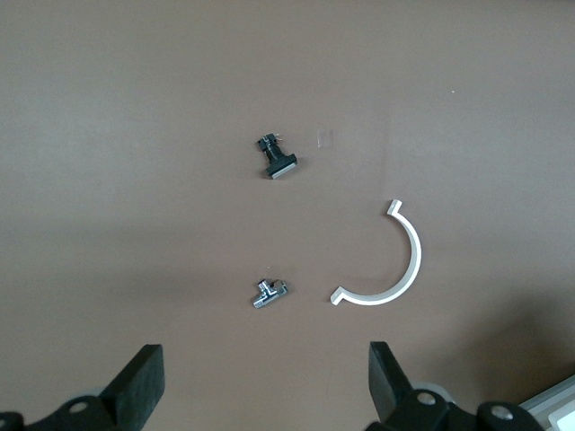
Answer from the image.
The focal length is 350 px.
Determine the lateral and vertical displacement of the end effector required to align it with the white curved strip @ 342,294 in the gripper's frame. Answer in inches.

4 in to the right / 4 in down

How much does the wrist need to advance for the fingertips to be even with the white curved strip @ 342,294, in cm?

39 cm

